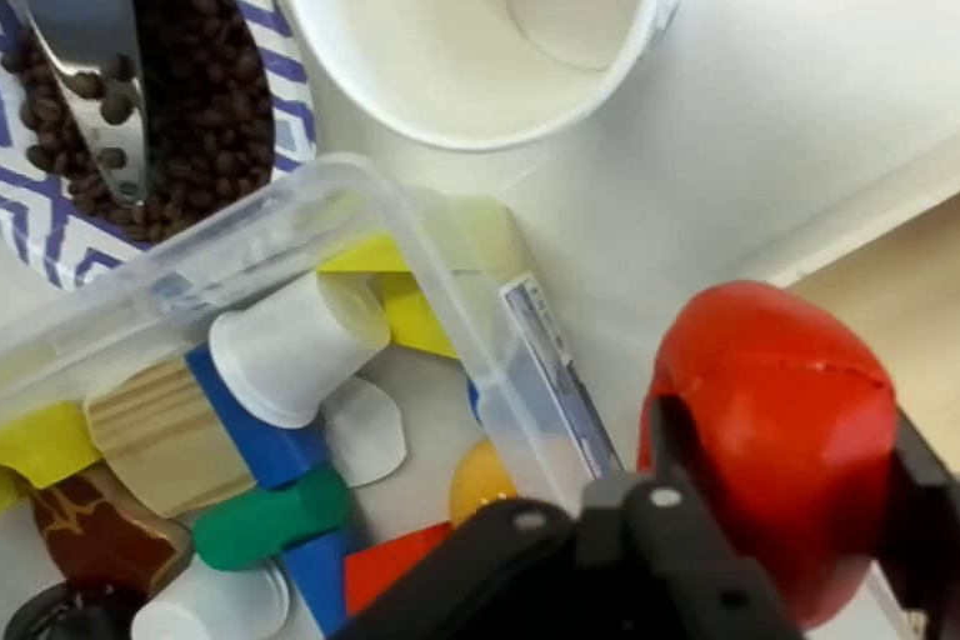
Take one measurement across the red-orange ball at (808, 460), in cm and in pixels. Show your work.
Actual span ≈ 5.4 cm
Endpoints: (672, 326), (883, 534)
Span in the image = sqrt((883 - 672)^2 + (534 - 326)^2) = 296 px
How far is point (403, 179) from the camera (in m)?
0.34
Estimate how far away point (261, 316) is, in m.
0.32
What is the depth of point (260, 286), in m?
0.33
